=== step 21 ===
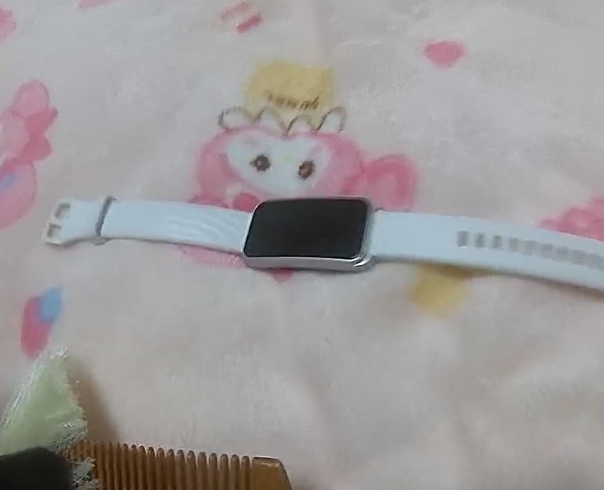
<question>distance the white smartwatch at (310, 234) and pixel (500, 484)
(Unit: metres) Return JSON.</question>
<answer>{"value_m": 0.091}</answer>
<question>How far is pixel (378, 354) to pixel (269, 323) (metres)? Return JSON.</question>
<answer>{"value_m": 0.034}</answer>
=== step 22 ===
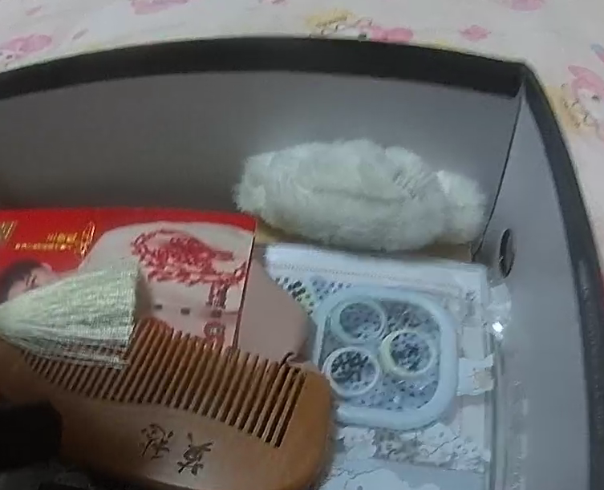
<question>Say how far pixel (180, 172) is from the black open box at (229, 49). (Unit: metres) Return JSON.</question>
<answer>{"value_m": 0.072}</answer>
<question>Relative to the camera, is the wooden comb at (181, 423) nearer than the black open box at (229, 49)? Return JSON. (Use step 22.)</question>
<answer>{"value": true}</answer>
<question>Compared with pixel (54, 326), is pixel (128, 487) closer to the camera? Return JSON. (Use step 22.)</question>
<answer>{"value": true}</answer>
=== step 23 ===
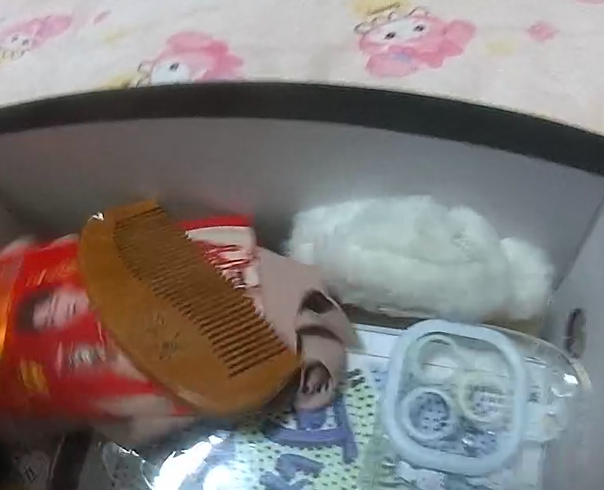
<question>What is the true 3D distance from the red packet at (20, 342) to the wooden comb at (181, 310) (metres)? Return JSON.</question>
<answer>{"value_m": 0.061}</answer>
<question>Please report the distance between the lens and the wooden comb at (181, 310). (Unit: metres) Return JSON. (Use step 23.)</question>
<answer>{"value_m": 0.165}</answer>
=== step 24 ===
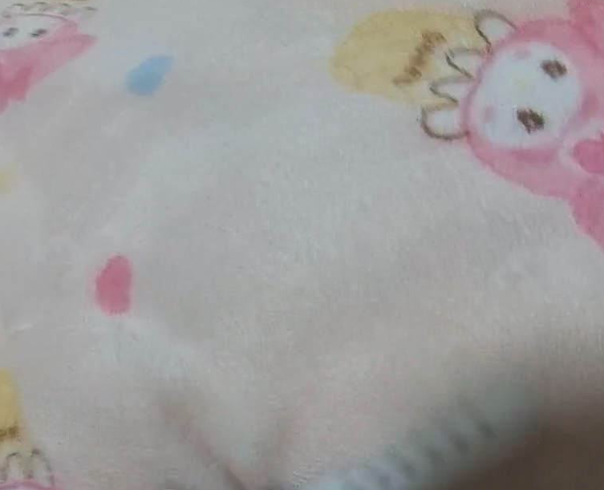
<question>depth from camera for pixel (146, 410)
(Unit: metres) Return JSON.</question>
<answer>{"value_m": 0.111}</answer>
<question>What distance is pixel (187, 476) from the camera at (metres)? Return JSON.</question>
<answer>{"value_m": 0.099}</answer>
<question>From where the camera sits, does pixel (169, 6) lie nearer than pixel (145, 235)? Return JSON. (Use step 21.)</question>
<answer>{"value": false}</answer>
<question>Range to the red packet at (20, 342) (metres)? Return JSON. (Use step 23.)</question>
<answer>{"value_m": 0.154}</answer>
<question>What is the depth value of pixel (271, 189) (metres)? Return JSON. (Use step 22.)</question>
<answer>{"value_m": 0.203}</answer>
